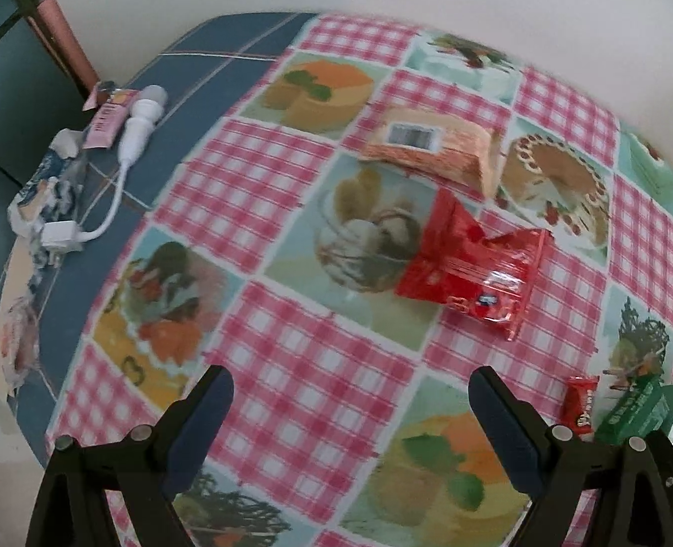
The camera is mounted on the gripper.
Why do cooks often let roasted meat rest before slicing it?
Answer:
Resting helps the meat hold on to its juices, so less runs out when it is cut.
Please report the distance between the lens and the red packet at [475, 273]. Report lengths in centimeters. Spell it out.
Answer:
fifteen centimetres
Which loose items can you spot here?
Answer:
I can see a shiny red packet, a peach-orange packet with a barcode, a small red wrapped item, a green packet, a white cord with a plug-like end, a pink tube-like item and some crumpled wrappers.
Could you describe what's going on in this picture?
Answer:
A dark two-fingered gripper reaches in over a table with a colourful patterned cover. A few packets are spread across the right side, while a white cord and some crumpled wrappers lie near the left edge. A pale wall is visible at the top.
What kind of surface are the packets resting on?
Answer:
They are on a table covered with a patchwork-style cloth of pink and white checks and food pictures.
